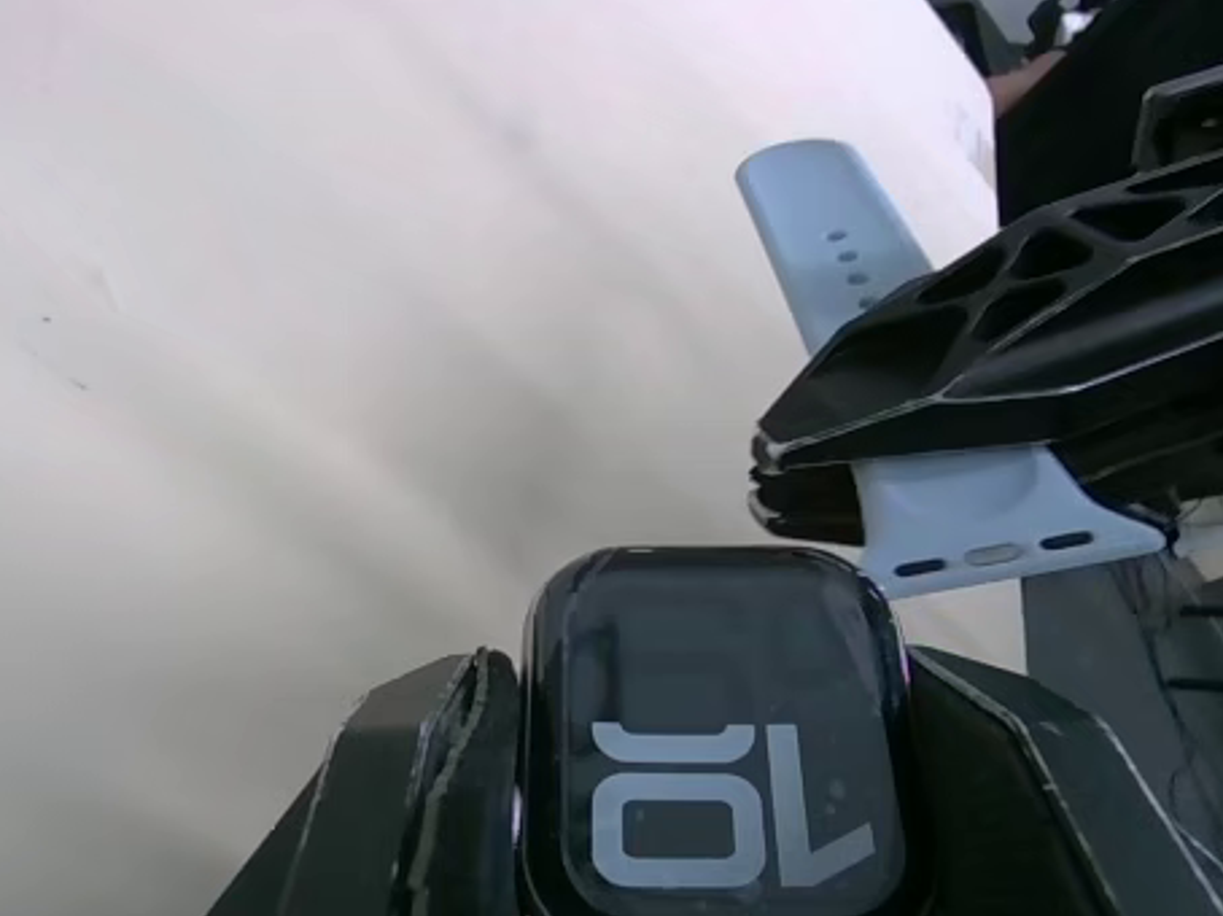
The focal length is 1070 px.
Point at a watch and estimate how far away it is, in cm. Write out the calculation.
Position in the image: (723, 841)
Endpoints: (526, 903), (928, 903)
Span in pixels = 928 − 526 = 402 px
True span ≈ 3.1 cm
Distance = focal length × true span / span in pixels = 1070 × 3.1 / 402 = 8.3 cm
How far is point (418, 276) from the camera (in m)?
0.217
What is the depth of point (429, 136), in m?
0.238
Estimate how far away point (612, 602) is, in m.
0.097
